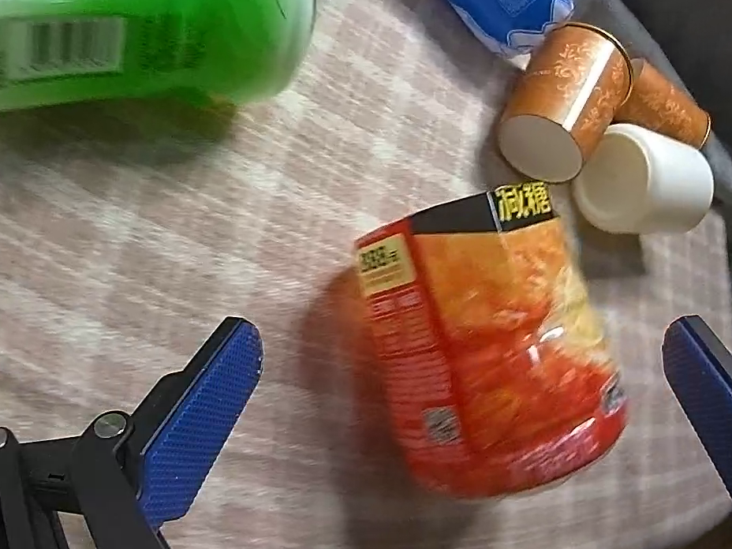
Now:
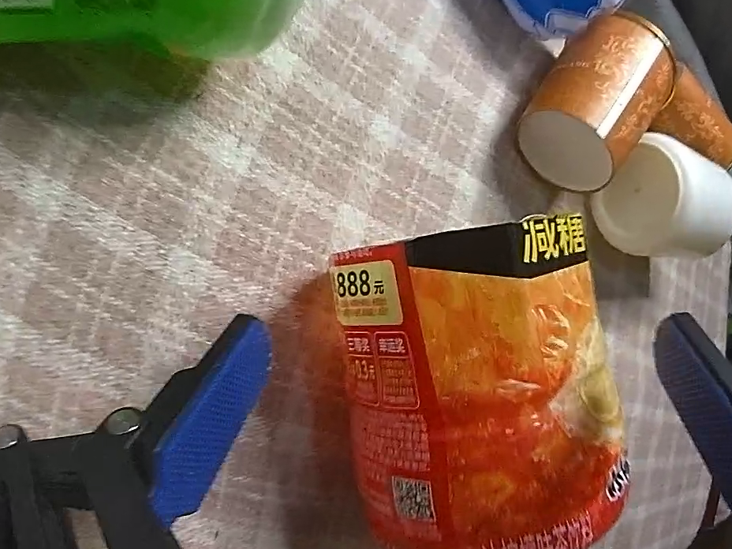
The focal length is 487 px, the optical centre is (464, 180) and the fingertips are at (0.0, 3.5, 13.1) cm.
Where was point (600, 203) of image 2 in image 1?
[582, 193]
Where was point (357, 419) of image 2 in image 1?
[389, 372]
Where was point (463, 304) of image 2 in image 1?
[459, 257]
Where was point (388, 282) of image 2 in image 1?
[401, 250]
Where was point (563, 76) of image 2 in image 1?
[529, 84]
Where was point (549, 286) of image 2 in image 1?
[523, 238]
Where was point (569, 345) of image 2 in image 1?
[548, 283]
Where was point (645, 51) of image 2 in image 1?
[598, 52]
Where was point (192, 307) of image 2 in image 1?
[245, 301]
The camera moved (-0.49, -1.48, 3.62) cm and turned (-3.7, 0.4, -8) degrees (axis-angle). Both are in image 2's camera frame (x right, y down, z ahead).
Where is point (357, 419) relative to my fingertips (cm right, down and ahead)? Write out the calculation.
In image 1: (389, 372)
Lens distortion: too large to triangulate
Estimated depth ≈ 11.8 cm
Right of the camera ≈ -2.9 cm
Down from the camera ≈ 6.4 cm
From the fingertips = (right, down, depth) - fingertips = (-2.9, 6.4, 11.8) - (0.0, 3.5, 13.1) = (-2.9, 2.9, -1.3) cm
Between the fingers? no
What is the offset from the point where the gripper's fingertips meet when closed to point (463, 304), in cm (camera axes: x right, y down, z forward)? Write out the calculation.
In image 1: (459, 257)
Lens distortion: small
Corrected for the turn = (459, 257) rotated by (3.7, -0.4, 8) degrees = (447, 223)
Disparity in y = 223 - 304 = -81 px
Pixels from centre = 223 - 180 = 43 px
Depth = (focal length · move down - pixels from centre · move ahead) / disparity = (487 · (-1.48) - 43 · 3.62) / (-81) = (-720.76 - 155.66) / (-81) = -876.42 / (-81) = 10.8 cm
Right of the camera = (x - centre x) · depth / focal length = (463 - 464) · 10.8 / 487 = 0.0 cm
Down from the camera = (y - centre y) · depth / focal length = (304 - 180) · 10.8 / 487 = 2.7 cm
From the fingertips = (right, down, depth) - fingertips = (0.0, 2.7, 10.8) - (0.0, 3.5, 13.1) = (0.0, -0.8, -2.3) cm
Between the fingers? maybe
